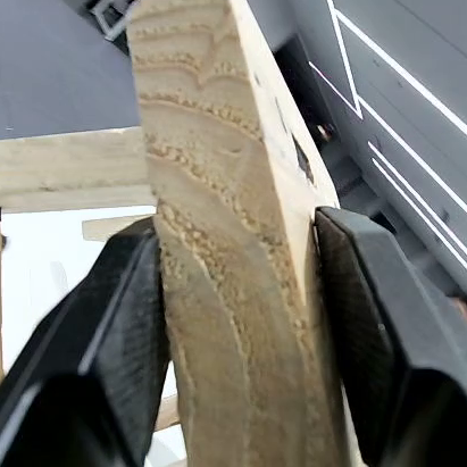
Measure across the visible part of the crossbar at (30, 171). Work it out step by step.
Physical span ≈ 2.9 cm
Edge pixels: (28, 137), (33, 210)
Apparent span = sqrt((33 - 28)^2 + (210 - 137)^2) = 73 px
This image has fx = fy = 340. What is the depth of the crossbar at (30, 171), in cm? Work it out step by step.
Distance from the camera = focal length * physical span / apparent span = 340 * 2.9 / 73 = 13.5 cm
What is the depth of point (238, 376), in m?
0.065
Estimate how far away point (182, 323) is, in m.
0.070
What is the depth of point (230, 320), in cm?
6.7
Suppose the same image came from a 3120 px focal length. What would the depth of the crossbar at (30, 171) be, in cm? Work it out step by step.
Distance from the camera = focal length * physical span / apparent span = 3120 * 2.9 / 73 = 123.9 cm
